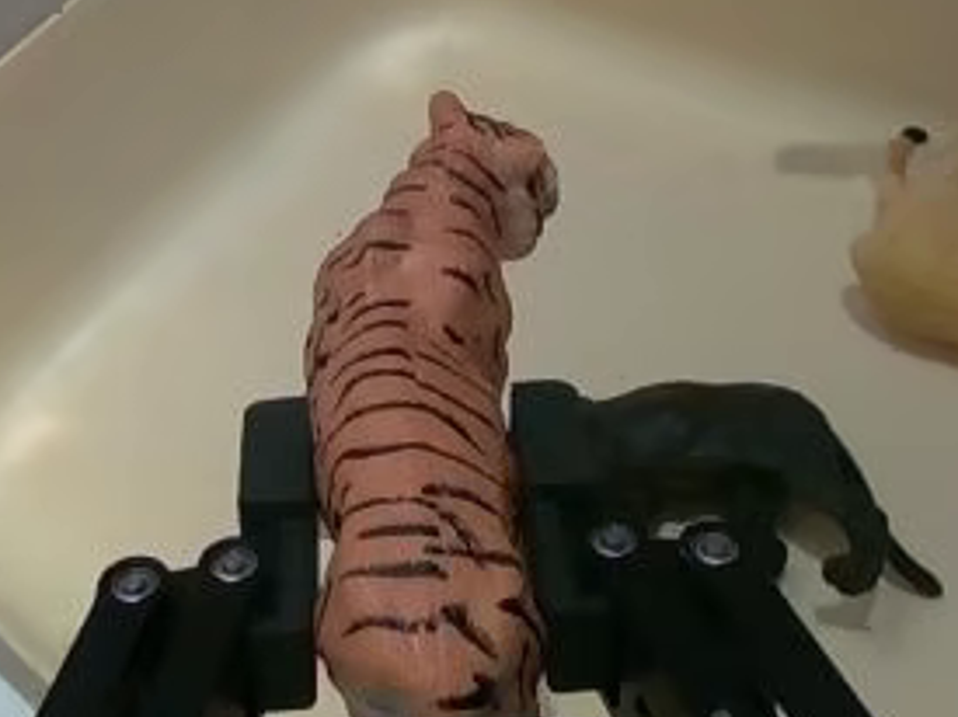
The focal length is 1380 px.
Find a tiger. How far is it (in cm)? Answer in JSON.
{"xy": [423, 391], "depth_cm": 15.8}
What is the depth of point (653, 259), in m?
0.345
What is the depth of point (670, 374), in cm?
31.9
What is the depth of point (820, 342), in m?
0.319
